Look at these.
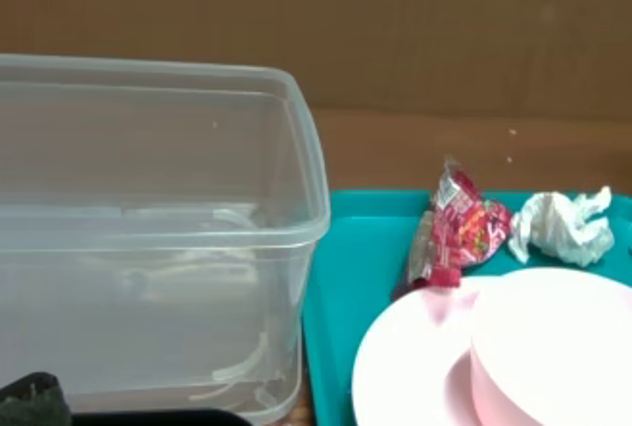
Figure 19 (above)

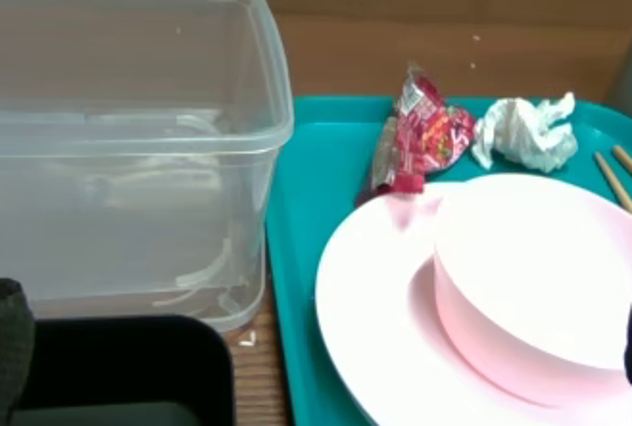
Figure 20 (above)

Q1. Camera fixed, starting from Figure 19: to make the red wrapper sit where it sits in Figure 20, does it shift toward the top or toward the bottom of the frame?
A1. Toward the top.

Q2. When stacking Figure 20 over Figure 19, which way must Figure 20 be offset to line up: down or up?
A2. Down.

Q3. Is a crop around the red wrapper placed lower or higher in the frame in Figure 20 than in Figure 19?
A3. Higher.

